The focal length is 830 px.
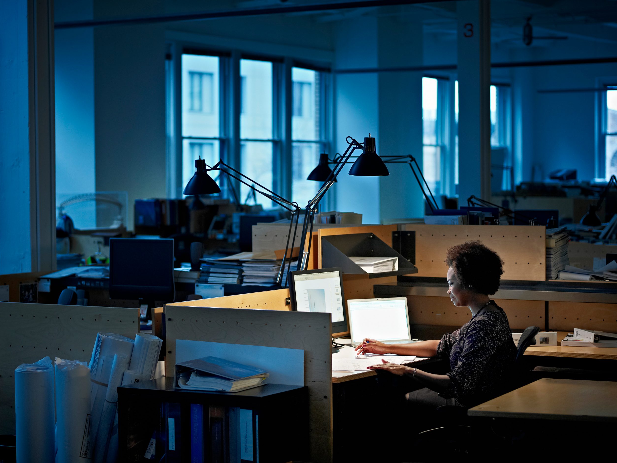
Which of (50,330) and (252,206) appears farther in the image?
(252,206)

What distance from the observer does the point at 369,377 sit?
393cm

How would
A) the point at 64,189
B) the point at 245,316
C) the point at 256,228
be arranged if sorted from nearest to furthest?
the point at 245,316 → the point at 256,228 → the point at 64,189

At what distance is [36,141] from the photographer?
5.27m

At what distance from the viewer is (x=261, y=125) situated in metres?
13.1

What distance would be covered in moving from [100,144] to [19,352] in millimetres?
6290

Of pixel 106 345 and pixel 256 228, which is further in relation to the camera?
pixel 256 228

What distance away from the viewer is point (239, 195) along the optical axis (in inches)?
496

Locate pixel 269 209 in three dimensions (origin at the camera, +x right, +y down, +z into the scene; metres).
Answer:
(-0.62, -0.34, 13.08)

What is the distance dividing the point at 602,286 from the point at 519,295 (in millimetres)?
439

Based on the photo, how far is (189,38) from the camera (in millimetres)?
11580

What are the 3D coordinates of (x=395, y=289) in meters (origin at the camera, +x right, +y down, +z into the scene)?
(0.51, 0.34, 4.90)

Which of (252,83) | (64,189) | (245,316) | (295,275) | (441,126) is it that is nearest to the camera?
(245,316)

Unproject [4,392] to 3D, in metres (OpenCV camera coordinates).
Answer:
(-1.49, 0.79, 4.05)

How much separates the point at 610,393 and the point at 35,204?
3624mm

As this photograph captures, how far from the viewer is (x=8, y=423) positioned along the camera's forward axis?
4.10 m

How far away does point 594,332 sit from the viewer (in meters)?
4.55

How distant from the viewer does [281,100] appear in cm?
1332

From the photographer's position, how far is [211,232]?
1003 cm

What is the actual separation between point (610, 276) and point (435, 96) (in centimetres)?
1194

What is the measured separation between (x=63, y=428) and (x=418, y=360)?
5.72ft

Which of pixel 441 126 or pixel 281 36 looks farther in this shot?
pixel 441 126

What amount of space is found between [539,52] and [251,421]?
16085 millimetres
